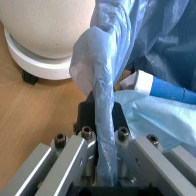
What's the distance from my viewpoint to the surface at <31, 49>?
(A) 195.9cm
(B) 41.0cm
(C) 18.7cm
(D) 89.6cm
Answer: B
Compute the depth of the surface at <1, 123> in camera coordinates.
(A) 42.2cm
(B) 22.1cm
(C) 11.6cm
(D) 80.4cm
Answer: A
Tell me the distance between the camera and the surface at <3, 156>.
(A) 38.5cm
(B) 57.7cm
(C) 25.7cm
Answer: A
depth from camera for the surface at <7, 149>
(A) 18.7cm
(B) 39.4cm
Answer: B
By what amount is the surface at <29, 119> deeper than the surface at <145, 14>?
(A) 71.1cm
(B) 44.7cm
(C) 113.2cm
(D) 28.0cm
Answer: D
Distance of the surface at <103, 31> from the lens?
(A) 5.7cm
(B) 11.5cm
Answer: B
